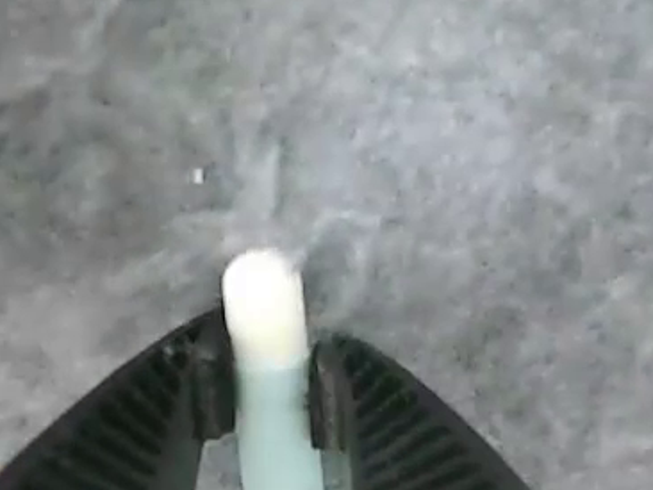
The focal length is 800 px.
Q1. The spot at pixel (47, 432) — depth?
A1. ~100 millimetres.

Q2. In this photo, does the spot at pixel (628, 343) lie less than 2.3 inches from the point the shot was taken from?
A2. No.

